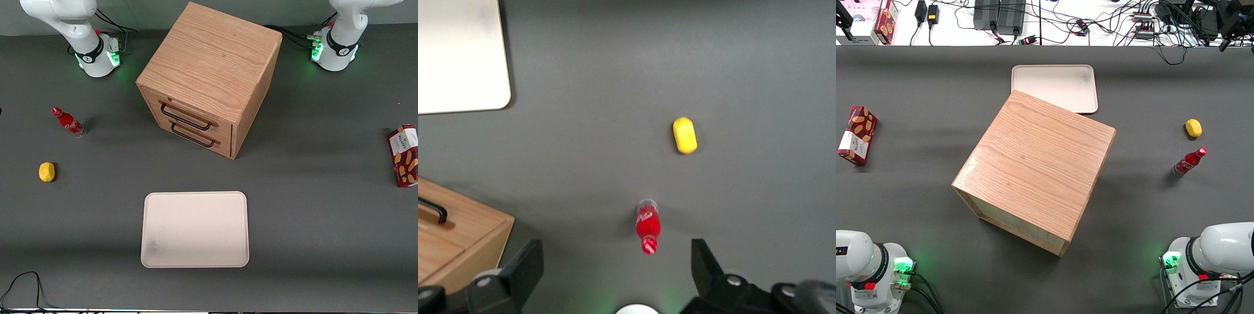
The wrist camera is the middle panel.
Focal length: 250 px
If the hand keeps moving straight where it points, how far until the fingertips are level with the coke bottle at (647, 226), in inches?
The coke bottle at (647, 226): 12.9 inches.
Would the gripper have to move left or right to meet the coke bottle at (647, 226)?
Hmm, right.
